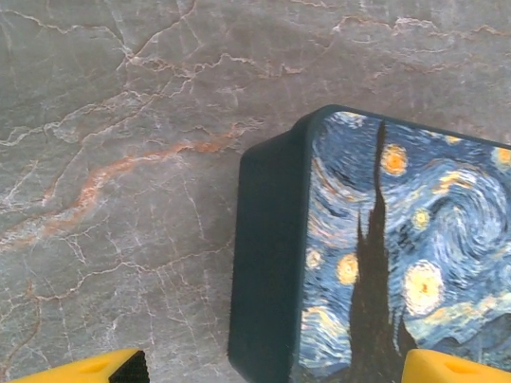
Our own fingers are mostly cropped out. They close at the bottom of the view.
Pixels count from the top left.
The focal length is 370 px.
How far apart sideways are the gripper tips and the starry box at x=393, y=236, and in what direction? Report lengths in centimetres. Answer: 4.7cm to the right
